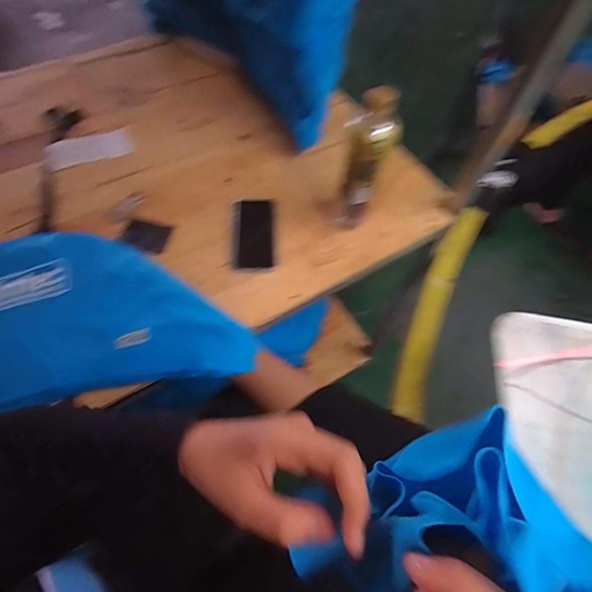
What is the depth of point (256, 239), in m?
0.602
